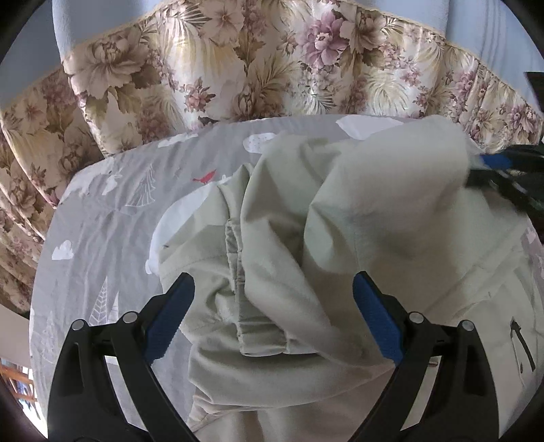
[request] For my depth test, please say which of pixel 185,65 and pixel 305,40 is the farther object.
[reply] pixel 305,40
[request] For my depth test, please say which of pixel 389,92 and pixel 231,79 is the farther object.
[reply] pixel 389,92
[request] For my depth test, please say which of pixel 126,130 and pixel 94,215 is the farther object.
[reply] pixel 126,130
[request] How far would I have to move to get from pixel 227,81 to pixel 126,130 in a straight line?
[reply] 228 mm
[request] How far does the camera sit from pixel 227,81?
[reply] 293 mm
[request] What's the distance between pixel 305,40 and pixel 94,215?
[reply] 476 mm
